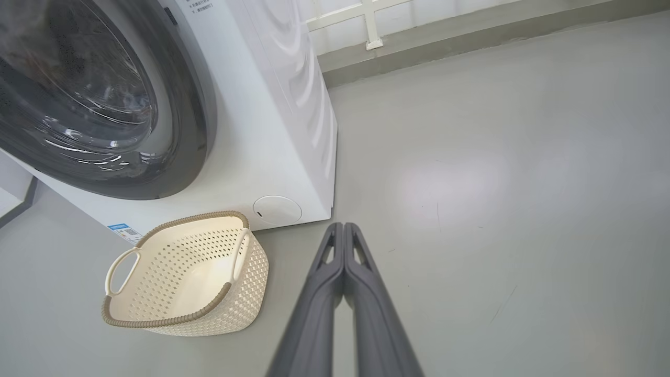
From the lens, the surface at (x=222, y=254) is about 0.597 m away.
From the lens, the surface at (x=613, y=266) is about 0.356 m away.
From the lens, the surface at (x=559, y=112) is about 0.608 m away.
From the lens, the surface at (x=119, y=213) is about 0.584 m away.
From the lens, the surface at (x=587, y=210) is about 0.426 m away.
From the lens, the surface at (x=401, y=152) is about 0.682 m away.
